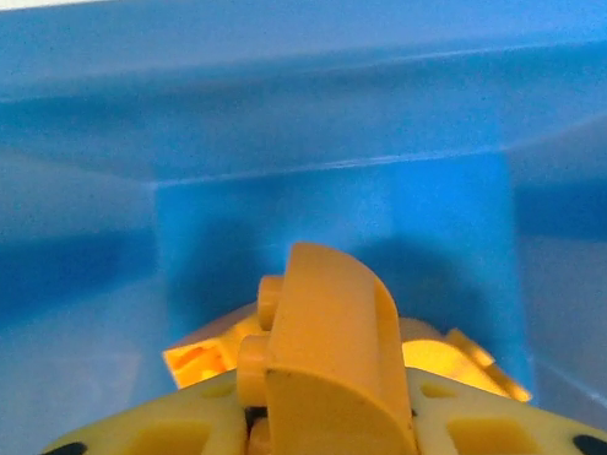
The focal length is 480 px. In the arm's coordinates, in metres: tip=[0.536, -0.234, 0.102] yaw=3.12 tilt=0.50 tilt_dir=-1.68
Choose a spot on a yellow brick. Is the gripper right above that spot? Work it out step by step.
Yellow brick: pixel (328, 342)
Where the gripper would land: (328, 389)
Gap right in the image ~ -0.001 m
Gap up in the image ~ 0.016 m
Image right, in the arm's axes = (cos(yaw), sin(yaw)) = (cos(3.12), sin(3.12)) = (-1.000, 0.022)
Image up, in the arm's axes = (-sin(yaw), cos(yaw)) = (-0.022, -1.000)
Move = gap right * image right + gap up * image up = -0.001 * (-1.000, 0.022) + 0.016 * (-0.022, -1.000) = (0.001, -0.016) m
Goal = tip + move = (0.536, -0.234) + (0.001, -0.016) = (0.537, -0.250) m
Length of the move = sqrt(0.001**2 + (-0.016)**2) = 0.016 m
Lined up (within 0.02 m)? 0.016 < 0.02, so yes
